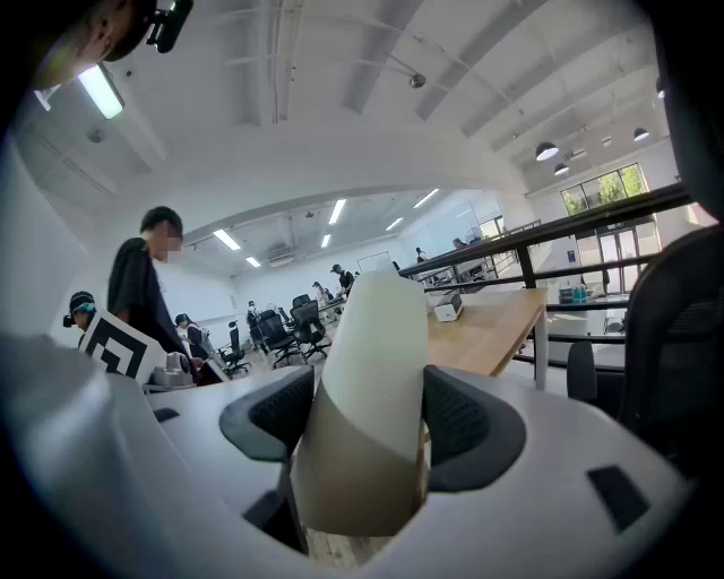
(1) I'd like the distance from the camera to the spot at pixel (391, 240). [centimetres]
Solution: 634.6
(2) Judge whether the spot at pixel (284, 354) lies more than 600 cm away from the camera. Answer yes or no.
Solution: no
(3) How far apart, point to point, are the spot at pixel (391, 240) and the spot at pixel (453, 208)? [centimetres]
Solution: 246.0
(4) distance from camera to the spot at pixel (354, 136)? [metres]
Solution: 2.005
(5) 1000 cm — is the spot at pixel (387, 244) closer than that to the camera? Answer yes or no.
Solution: yes
